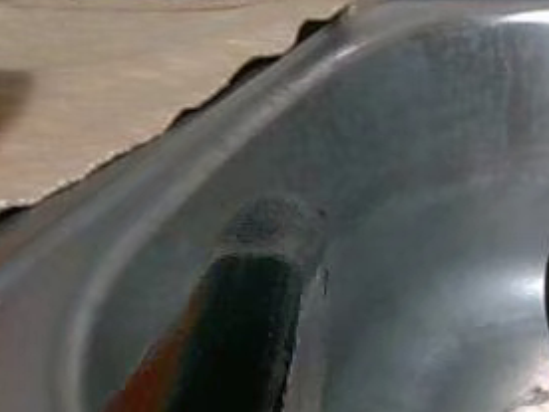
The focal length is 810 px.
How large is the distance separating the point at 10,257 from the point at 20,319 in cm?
2.7

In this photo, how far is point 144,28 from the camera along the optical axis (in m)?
0.420

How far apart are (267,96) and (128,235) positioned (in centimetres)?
10.8

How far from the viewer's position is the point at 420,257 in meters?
0.414

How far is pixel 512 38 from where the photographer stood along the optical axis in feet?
1.281

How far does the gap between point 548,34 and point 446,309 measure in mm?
154

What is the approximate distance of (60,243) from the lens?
211 millimetres

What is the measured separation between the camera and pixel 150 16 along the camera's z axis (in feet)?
1.446

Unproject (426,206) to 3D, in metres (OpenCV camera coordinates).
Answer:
(0.080, 0.000, 0.411)

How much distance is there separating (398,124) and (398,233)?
2.24 inches

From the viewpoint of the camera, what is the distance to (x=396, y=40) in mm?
382

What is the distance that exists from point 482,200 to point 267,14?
151 mm

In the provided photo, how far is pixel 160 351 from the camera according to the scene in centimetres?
7.2

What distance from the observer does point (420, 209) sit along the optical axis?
40.9 centimetres

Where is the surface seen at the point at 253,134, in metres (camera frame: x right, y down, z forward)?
(-0.007, -0.027, 0.296)

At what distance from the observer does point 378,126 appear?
37.6 centimetres

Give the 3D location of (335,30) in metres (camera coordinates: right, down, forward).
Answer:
(0.029, -0.084, 0.373)

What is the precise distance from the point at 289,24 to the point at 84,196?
0.535 ft
